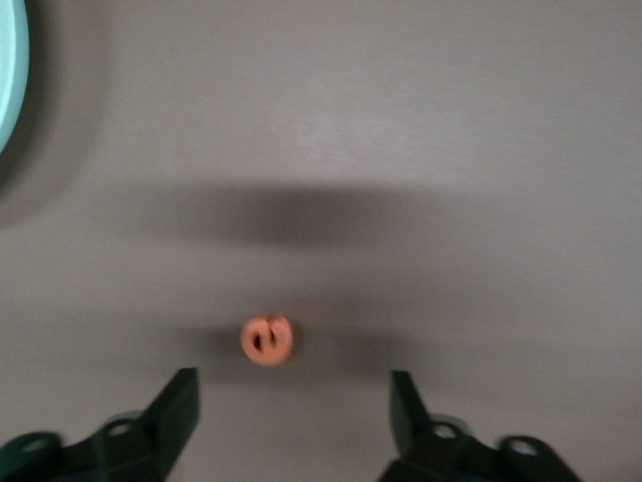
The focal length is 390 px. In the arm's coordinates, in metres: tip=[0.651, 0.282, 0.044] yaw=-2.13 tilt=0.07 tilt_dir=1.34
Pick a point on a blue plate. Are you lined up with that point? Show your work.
Blue plate: pixel (18, 62)
Spot straight below the gripper: (308, 340)
Error right in the image ≈ -0.130 m
Error up in the image ≈ 0.140 m
Image right, in the arm's axes = (cos(yaw), sin(yaw)) = (cos(-2.13), sin(-2.13)) = (-0.531, -0.848)
Image up, in the arm's axes = (-sin(yaw), cos(yaw)) = (0.848, -0.531)
Move = error right × image right + error up × image up = -0.130 × (-0.531, -0.848) + 0.140 × (0.848, -0.531) = (0.188, 0.036) m
Goal = tip + move = (0.651, 0.282) + (0.188, 0.036) = (0.839, 0.318) m
Distance to move = √(0.188² + 0.036²) = 0.191 m
Lined up (within 0.02 m)? 0.191 ≥ 0.02, so no
